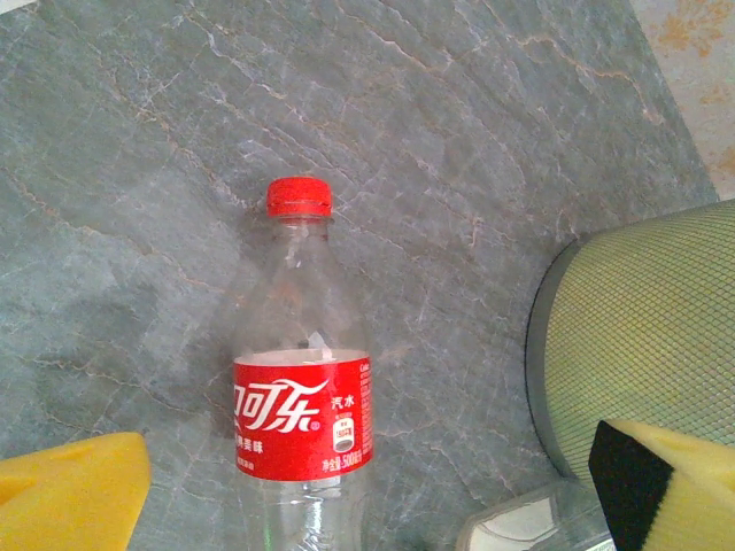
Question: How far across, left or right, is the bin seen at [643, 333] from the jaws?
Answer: right 15.3 centimeters

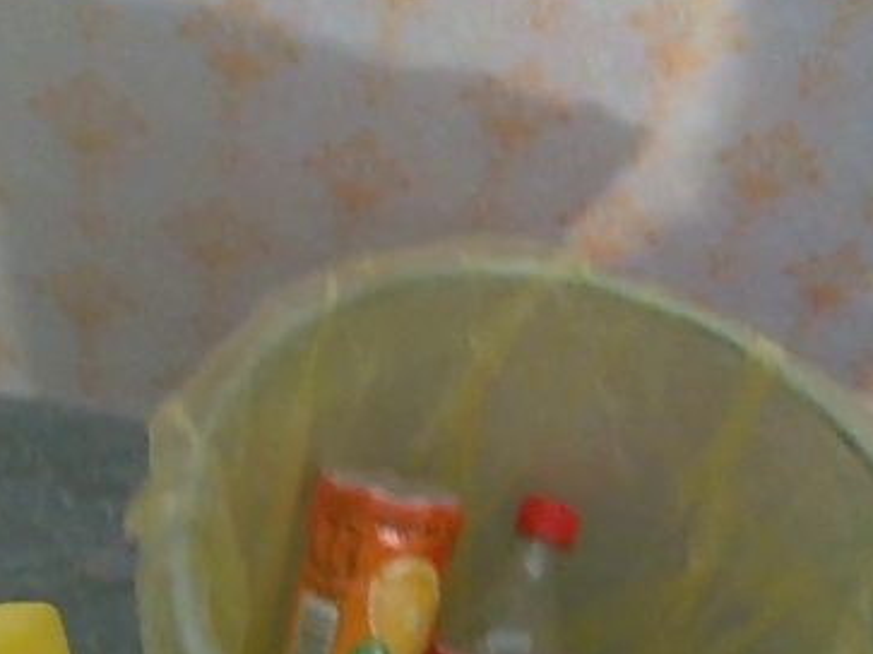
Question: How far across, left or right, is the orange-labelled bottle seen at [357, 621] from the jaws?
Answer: left 6.6 centimeters

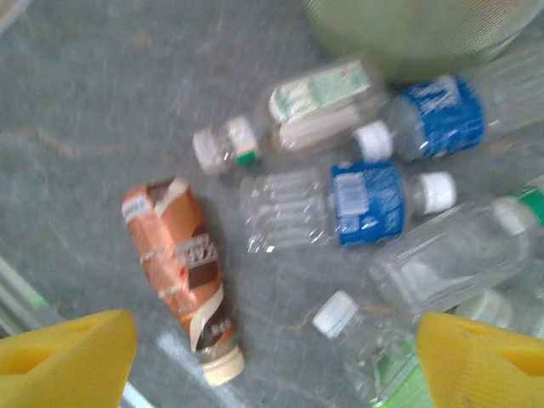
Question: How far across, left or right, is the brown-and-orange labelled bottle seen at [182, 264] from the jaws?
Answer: left 7.0 centimeters

